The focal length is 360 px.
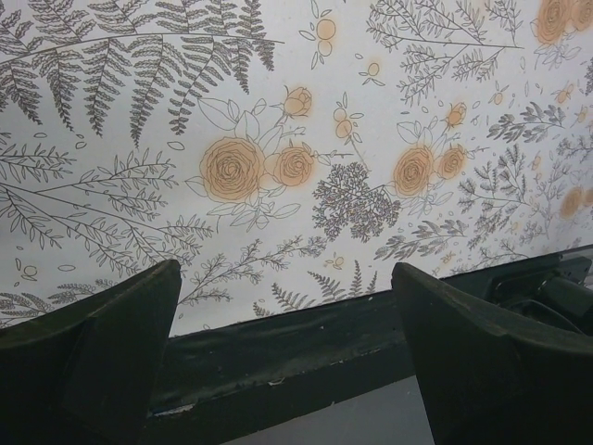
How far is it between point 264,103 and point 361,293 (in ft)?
0.591

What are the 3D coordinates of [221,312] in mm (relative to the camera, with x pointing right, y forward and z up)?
(-47, 254, -61)

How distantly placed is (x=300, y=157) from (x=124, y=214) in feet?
0.365

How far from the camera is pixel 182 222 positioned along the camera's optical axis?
217 millimetres

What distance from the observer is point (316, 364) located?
0.320m

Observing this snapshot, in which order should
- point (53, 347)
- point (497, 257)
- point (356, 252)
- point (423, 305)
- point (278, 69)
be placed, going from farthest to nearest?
point (497, 257), point (356, 252), point (278, 69), point (423, 305), point (53, 347)

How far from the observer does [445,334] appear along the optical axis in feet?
0.332

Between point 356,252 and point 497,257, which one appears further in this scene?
point 497,257

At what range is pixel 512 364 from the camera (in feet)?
0.233

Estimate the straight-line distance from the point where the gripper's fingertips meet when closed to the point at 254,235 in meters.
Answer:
0.096

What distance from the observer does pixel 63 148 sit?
176 millimetres

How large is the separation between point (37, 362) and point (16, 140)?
0.144 metres

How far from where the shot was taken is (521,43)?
0.283 m

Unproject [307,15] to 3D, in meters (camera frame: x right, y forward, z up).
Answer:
(0.010, 0.203, 0.118)

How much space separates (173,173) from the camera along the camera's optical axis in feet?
0.669

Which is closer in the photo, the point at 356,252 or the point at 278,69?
the point at 278,69

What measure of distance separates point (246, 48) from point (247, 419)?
0.285 meters

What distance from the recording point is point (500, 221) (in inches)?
14.29

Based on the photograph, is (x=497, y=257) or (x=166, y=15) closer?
(x=166, y=15)

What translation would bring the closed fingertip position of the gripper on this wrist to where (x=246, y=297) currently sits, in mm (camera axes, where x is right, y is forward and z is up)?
(-29, 109, -33)

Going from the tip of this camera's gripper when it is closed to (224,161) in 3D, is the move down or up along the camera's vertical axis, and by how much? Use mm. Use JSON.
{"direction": "up", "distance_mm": 56}

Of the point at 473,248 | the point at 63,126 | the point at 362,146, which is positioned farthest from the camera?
the point at 473,248

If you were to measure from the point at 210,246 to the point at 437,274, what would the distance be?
229 millimetres

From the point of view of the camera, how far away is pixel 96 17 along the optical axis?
0.162 metres

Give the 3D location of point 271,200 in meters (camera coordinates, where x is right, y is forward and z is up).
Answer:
(-0.011, 0.238, 0.016)

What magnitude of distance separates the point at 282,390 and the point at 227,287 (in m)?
0.125

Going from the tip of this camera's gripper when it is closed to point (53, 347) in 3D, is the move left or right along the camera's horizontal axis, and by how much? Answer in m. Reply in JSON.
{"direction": "left", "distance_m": 0.045}
